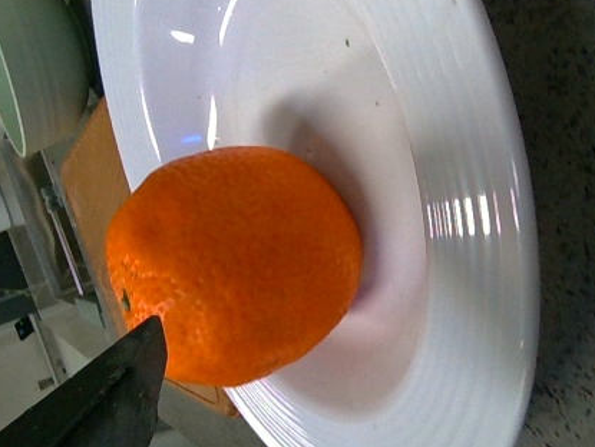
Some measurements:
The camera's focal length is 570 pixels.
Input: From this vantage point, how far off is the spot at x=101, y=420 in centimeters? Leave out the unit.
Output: 8.0
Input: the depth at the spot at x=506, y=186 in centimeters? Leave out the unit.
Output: 8.4
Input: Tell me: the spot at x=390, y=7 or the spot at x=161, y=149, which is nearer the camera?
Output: spot at x=390, y=7
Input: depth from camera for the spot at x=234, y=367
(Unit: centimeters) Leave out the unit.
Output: 15.0
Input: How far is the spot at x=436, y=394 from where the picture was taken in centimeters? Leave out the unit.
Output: 12.3
